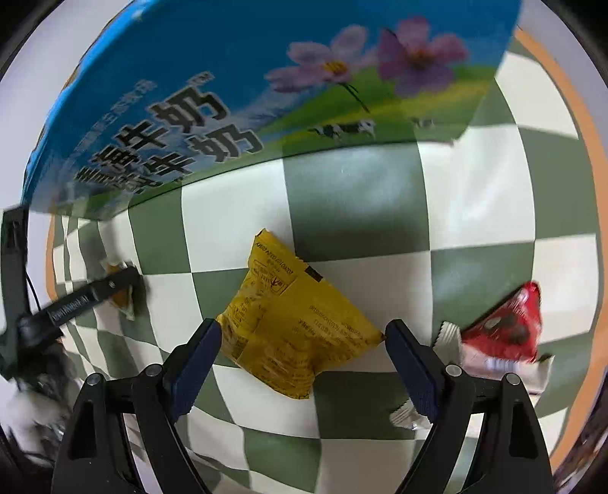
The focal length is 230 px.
d(the yellow packet at pixel 293,327, the point at 111,224):
19.7 centimetres
the yellow packet at pixel 293,327 distance to camera:
11.6 centimetres
camera depth of the point at 426,321:
10.7 centimetres
which nearer the point at 167,389 or the point at 178,257:
the point at 167,389
distance camera to the point at 330,165:
11.2 centimetres
the point at 111,224 camera distance:
16.6 centimetres
depth reading for the point at 260,431:
15.6 centimetres
